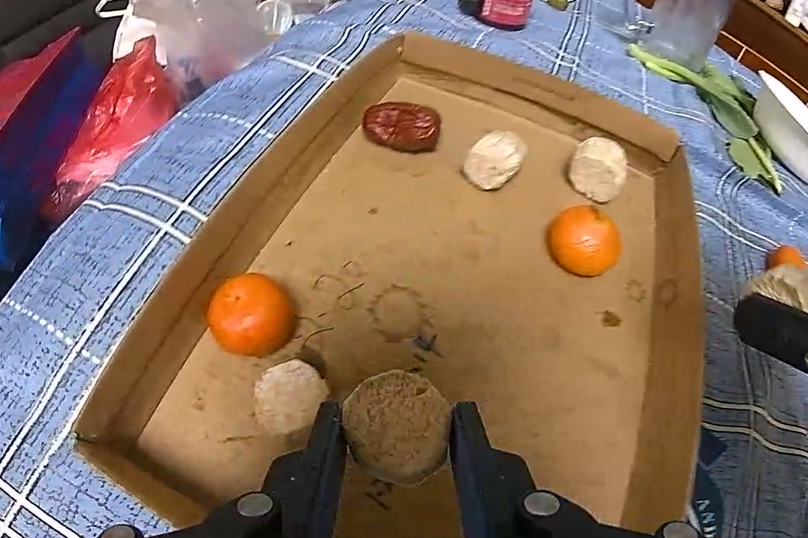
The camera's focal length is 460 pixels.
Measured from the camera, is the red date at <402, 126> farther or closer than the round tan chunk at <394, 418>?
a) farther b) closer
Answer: a) farther
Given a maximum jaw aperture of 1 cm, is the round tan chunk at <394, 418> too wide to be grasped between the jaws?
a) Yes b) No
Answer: a) Yes
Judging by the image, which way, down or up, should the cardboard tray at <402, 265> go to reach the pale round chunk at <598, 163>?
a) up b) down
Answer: a) up
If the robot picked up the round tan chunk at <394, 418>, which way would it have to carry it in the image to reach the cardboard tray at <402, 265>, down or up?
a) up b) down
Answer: a) up
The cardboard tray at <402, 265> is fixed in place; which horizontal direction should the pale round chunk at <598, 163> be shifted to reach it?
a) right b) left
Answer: b) left
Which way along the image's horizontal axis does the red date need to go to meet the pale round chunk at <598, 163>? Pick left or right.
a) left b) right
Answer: b) right
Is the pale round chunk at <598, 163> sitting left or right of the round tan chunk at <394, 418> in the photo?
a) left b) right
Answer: b) right
